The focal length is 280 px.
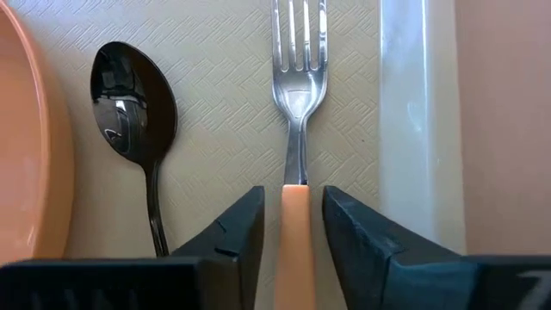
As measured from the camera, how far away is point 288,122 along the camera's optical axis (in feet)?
0.384

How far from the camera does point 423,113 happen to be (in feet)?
0.345

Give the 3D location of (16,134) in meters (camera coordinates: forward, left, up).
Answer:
(0.145, 0.135, 0.009)

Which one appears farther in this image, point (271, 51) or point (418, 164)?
point (271, 51)

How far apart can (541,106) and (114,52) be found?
17.1 cm

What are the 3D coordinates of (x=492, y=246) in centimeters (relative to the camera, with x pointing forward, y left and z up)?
(9.8, -7.7, -3.3)

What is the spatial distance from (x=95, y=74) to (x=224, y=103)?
5.7cm

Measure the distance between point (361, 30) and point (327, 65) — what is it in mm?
22

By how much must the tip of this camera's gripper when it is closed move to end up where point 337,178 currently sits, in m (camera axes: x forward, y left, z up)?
(0.003, -0.015, 0.008)

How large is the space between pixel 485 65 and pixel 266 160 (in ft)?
0.315

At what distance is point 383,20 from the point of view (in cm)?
11.9

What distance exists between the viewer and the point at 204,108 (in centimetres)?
13.0

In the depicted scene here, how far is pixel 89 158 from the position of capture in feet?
0.454

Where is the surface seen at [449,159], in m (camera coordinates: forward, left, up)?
(0.105, -0.067, -0.003)

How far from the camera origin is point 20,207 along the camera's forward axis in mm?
139

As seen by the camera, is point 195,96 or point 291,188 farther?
point 195,96

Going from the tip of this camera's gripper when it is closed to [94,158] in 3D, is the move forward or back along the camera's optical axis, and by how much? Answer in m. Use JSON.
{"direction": "forward", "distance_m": 0.029}

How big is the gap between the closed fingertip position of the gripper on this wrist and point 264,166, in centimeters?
2.2

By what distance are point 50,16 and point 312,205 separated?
7.37 inches

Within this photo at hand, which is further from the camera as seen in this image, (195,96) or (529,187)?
(195,96)

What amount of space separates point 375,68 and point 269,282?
0.098m

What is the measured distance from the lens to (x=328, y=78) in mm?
120

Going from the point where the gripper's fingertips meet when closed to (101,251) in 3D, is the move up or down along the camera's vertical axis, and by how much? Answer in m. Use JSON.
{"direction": "down", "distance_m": 0.027}

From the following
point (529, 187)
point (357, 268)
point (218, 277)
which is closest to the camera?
point (218, 277)

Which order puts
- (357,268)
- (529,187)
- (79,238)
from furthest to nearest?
(79,238) > (529,187) > (357,268)

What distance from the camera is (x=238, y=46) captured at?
0.132 meters

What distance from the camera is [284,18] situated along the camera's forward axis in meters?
0.130
